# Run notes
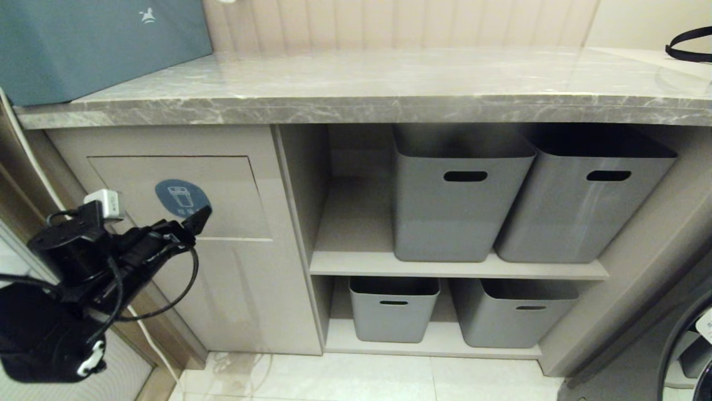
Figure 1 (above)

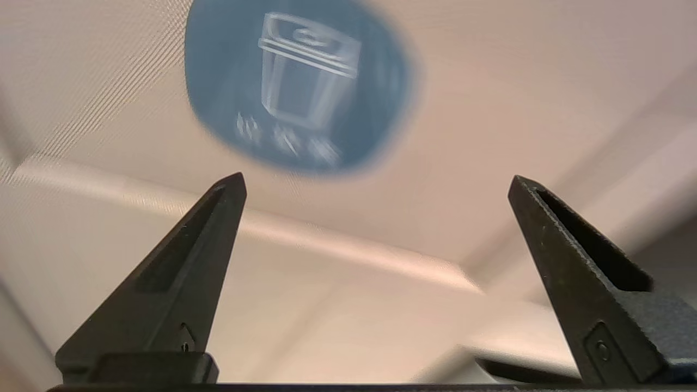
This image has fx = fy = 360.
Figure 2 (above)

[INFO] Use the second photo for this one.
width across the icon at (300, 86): 1.6 in
